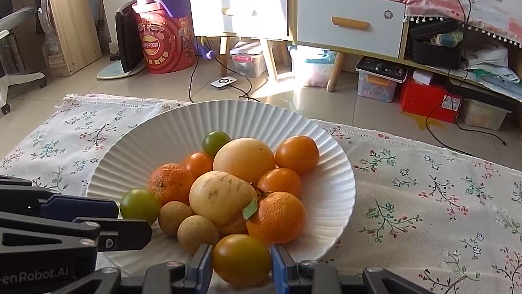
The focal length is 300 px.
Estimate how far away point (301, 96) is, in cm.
104.9
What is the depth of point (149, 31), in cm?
115.3
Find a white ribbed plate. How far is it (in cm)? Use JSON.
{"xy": [171, 135], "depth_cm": 28.3}
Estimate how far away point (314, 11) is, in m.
0.846
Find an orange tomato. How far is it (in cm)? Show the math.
Location: (297, 153)
Edge pixels: (278, 146), (318, 160)
Apparent size = sqrt((318 - 278)^2 + (160 - 146)^2) = 42 px
True size ≈ 3.3 cm
Depth = focal length * true size / apparent size = 300 * 3.3 / 42 = 23.6 cm
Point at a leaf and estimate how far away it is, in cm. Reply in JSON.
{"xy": [248, 211], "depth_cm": 18.3}
